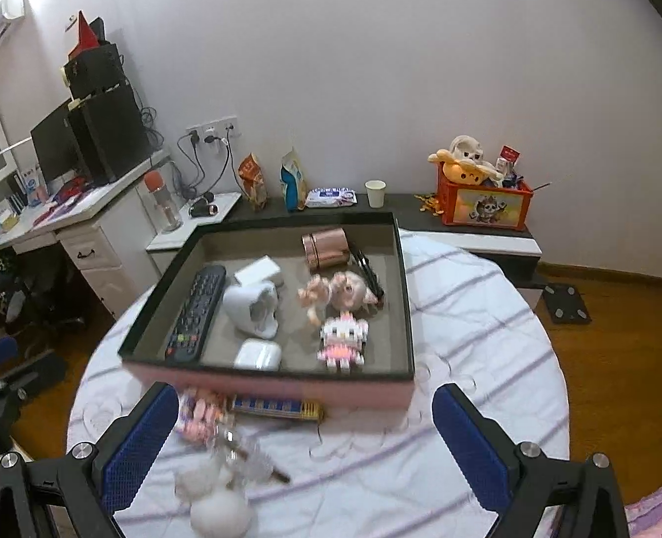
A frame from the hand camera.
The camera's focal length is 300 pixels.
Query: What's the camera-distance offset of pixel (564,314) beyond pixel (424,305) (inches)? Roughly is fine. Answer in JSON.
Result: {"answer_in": 31}
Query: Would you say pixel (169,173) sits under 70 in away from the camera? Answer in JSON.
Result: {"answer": true}
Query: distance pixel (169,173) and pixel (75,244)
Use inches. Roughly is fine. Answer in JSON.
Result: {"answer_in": 21}
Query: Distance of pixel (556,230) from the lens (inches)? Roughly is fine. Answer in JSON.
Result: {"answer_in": 46}
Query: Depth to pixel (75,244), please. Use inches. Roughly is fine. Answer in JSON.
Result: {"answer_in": 34}
